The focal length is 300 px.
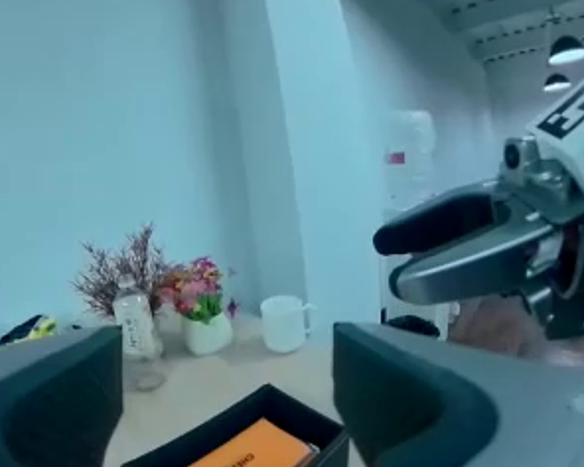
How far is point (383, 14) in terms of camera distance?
2053 mm

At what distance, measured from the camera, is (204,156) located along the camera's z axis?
1.010 metres

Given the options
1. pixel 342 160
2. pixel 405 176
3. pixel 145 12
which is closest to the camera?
pixel 145 12

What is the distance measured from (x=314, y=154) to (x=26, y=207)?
95.6 centimetres

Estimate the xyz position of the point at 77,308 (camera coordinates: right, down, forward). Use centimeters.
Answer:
(-63.3, 25.2, 75.2)

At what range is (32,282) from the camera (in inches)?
25.66

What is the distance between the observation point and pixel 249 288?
1.210 m

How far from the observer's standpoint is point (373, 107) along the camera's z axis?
6.305ft

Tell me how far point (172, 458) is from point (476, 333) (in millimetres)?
2239

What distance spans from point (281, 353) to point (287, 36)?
102.2 centimetres

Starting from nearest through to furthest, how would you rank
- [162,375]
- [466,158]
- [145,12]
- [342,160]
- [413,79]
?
[162,375]
[145,12]
[342,160]
[413,79]
[466,158]

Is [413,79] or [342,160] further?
[413,79]

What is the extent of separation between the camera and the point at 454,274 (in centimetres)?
16.0

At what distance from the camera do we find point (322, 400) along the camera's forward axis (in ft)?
1.574

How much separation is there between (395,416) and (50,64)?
3.415ft

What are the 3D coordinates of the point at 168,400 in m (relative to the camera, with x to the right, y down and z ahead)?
(-0.205, 0.308, 0.474)

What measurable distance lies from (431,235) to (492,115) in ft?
19.715

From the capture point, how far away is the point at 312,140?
1046 millimetres

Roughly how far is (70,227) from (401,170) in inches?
57.23

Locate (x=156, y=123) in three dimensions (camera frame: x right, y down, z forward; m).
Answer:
(-0.444, -0.366, 0.869)

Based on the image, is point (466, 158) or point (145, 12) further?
point (466, 158)

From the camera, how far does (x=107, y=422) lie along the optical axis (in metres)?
0.069
